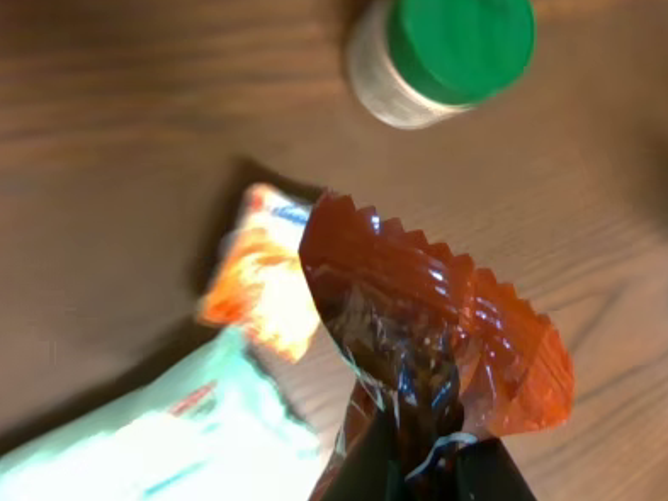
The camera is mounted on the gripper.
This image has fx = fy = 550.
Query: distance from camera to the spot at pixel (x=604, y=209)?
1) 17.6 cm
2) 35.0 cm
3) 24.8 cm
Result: 2
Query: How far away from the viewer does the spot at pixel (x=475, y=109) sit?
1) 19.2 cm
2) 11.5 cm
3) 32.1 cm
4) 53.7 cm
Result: 3
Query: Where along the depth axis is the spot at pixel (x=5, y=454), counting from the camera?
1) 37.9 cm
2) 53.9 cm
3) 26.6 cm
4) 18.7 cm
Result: 3
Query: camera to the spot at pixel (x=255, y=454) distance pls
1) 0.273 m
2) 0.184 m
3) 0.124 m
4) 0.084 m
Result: 1
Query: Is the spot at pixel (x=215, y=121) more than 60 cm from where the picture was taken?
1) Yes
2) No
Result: 2
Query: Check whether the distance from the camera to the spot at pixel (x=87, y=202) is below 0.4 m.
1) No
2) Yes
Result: 2
